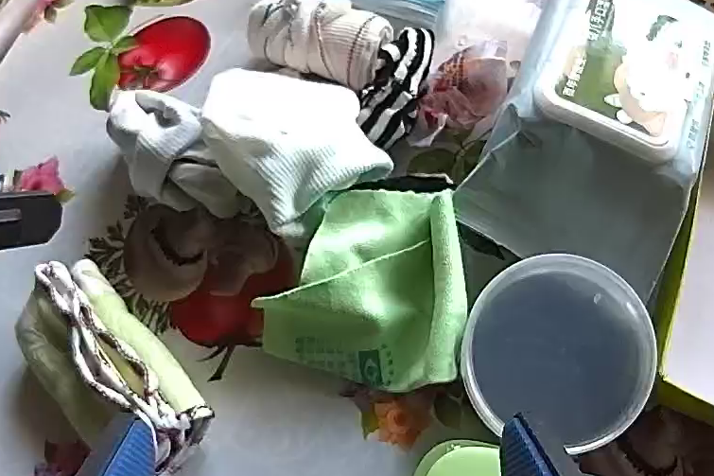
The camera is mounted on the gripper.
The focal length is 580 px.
Query: Would you mind estimating how wide the cloth at (374,309) is? [m] A rough figure will do.
Result: The cloth at (374,309): about 0.07 metres.
Query: What depth does the camera see the plastic tub at (558,343) at? [m] A rough figure will do.
Result: Around 0.19 metres.
